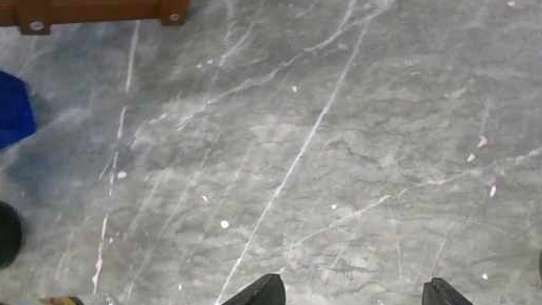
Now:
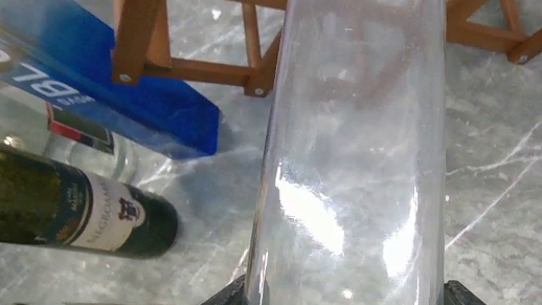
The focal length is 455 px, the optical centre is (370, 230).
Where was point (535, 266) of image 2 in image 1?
[402, 125]
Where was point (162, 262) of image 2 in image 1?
[17, 268]
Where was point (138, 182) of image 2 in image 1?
out of view
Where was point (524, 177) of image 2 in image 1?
[364, 40]
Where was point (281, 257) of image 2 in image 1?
moved
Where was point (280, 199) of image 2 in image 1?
moved
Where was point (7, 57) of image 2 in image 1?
out of view
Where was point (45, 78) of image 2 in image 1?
out of view
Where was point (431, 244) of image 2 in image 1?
moved
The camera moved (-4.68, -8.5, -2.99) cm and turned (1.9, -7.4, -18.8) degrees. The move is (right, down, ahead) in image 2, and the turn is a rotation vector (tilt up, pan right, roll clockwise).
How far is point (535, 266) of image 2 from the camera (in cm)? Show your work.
In image 1: (402, 125)
Lens distortion: small
Without the rotation = (402, 125) rotated by (-1.9, 7.4, 18.8) degrees = (491, 164)
Shift in y = 164 - 266 = -102 px
Pixels from centre = 164 - 230 = -66 px
Depth = (focal length * move down - pixels from centre * move ahead) / shift = (455 * (-8.5) - (-66) * (-2.99)) / (-102) = (-3867.5 - 197.34) / (-102) = -4064.84 / (-102) = 39.9 cm
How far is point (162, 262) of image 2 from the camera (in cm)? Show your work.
In image 1: (17, 268)
Lens distortion: small
Without the rotation = (17, 268) rotated by (-1.9, 7.4, 18.8) degrees = (106, 182)
Shift in y = 182 - 262 = -80 px
Pixels from centre = 182 - 230 = -48 px
Depth = (focal length * move down - pixels from centre * move ahead) / shift = (455 * (-8.5) - (-48) * (-2.99)) / (-80) = (-3867.5 - 143.52) / (-80) = -4011.02 / (-80) = 50.1 cm
